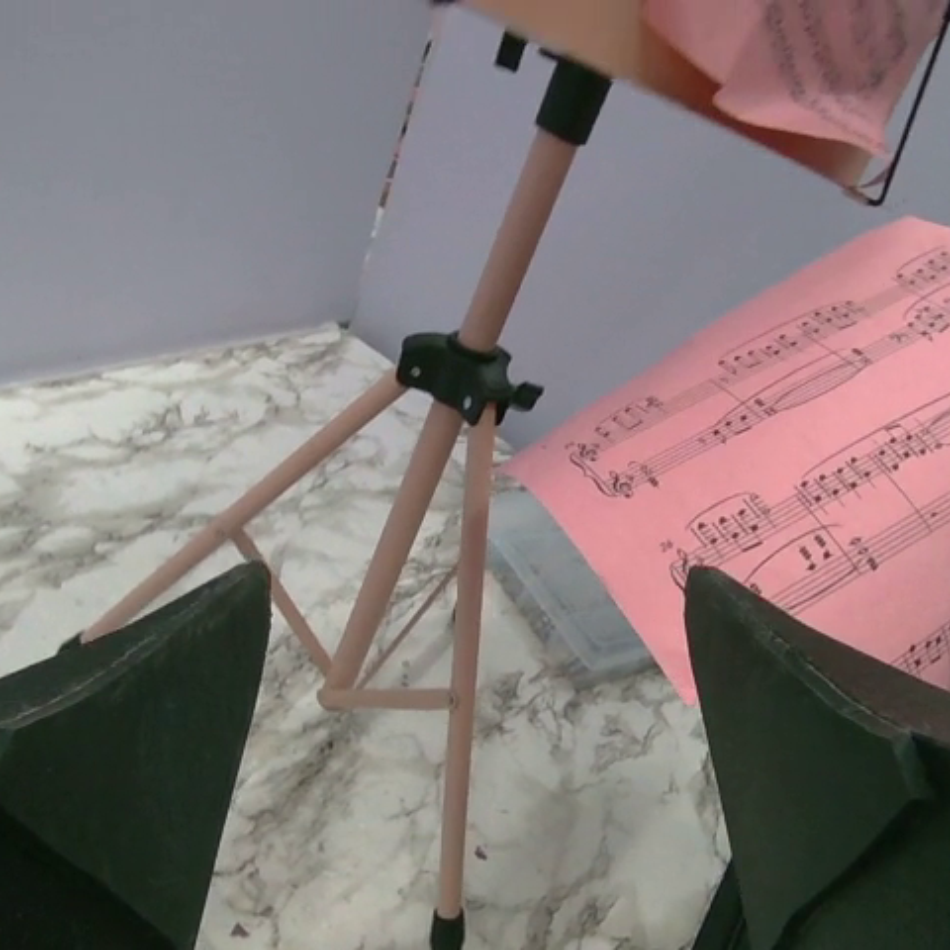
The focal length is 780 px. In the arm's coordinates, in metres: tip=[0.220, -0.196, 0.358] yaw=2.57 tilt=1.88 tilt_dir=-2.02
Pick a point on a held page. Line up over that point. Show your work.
Held page: pixel (861, 456)
Spot straight below the gripper: below the picture
Error right in the picture ~ 0.114 m
Error up in the picture ~ 0.087 m
Picture right, in the arm's axes = (cos(yaw), sin(yaw)) = (cos(2.57), sin(2.57)) = (-0.841, 0.541)
Picture up, in the arm's axes = (-sin(yaw), cos(yaw)) = (-0.541, -0.841)
Move = error right * picture right + error up * picture up = 0.114 * (-0.841, 0.541) + 0.087 * (-0.541, -0.841) = (-0.143, -0.011) m
New position = tip + move = (0.220, -0.196) + (-0.143, -0.011) = (0.077, -0.207) m
Length of the move = sqrt((-0.143)**2 + (-0.011)**2) = 0.143 m
Lined up already (within 0.02 m)? 0.143 >= 0.02, so no
